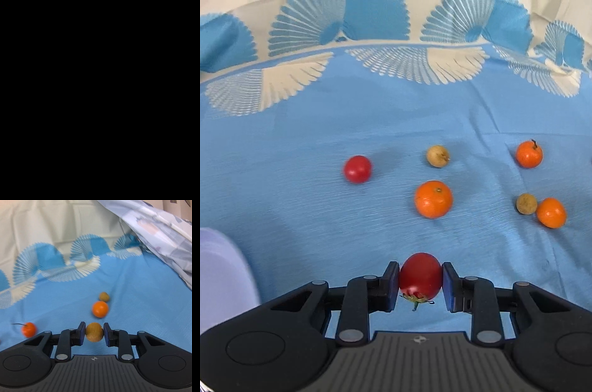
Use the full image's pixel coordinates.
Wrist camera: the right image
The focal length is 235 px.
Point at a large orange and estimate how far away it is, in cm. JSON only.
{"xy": [433, 199], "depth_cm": 22.7}
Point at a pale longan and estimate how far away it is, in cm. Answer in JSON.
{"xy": [437, 155], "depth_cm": 25.9}
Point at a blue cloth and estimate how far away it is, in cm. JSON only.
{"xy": [301, 221], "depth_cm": 22.3}
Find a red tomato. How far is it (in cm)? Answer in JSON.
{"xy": [420, 276], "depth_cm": 12.9}
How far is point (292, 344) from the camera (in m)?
0.05
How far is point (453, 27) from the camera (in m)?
0.37
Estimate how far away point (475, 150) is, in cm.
29.0
